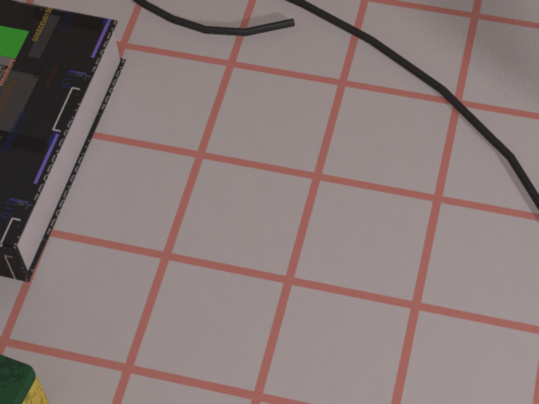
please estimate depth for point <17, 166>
478 millimetres.
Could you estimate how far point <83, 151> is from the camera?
513 millimetres.
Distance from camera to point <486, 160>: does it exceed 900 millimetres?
No.
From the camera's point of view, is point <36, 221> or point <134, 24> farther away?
Point <134, 24>.
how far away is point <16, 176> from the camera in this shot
475 millimetres.
